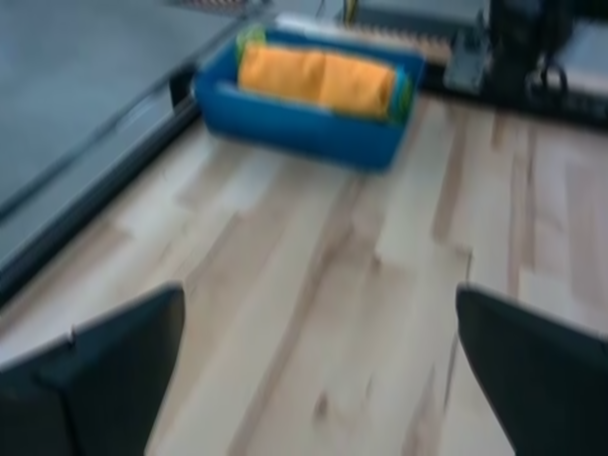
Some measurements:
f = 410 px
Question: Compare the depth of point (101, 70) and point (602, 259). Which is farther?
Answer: point (101, 70)

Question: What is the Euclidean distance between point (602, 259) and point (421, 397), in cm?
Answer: 24.5cm

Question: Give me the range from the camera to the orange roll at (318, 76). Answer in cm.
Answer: 49.6cm

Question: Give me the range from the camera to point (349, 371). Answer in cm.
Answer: 31.7cm

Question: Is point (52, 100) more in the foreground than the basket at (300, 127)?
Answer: no

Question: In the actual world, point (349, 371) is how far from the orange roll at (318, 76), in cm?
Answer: 34.4cm

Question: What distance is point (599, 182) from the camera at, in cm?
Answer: 48.7cm

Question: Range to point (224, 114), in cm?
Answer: 48.6cm

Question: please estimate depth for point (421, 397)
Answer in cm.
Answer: 30.7cm

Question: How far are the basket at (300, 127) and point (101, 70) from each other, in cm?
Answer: 234.1cm

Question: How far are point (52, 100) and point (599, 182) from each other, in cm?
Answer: 241.0cm

